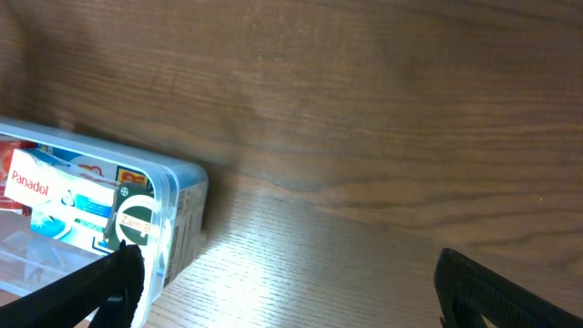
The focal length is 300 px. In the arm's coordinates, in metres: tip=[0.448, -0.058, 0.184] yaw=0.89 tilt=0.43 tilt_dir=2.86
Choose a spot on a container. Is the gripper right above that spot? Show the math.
Container: pixel (39, 259)
Going straight down, the gripper lands at: (324, 191)
Offset right in the image ~ -0.307 m
Offset up in the image ~ -0.082 m
Image right, in the arm's axes = (cos(yaw), sin(yaw)) = (cos(0.89), sin(0.89)) = (0.629, 0.777)
Image up, in the arm's axes = (-sin(yaw), cos(yaw)) = (-0.777, 0.629)
Move = offset right * image right + offset up * image up = -0.307 * (0.629, 0.777) + (-0.082) * (-0.777, 0.629) = (-0.129, -0.290) m
Target = tip + move = (0.448, -0.058) + (-0.129, -0.290) = (0.319, -0.348) m
Length of the move = sqrt((-0.129)**2 + (-0.290)**2) = 0.317 m
Lined up (within 0.02 m)? 0.317 >= 0.02, so no
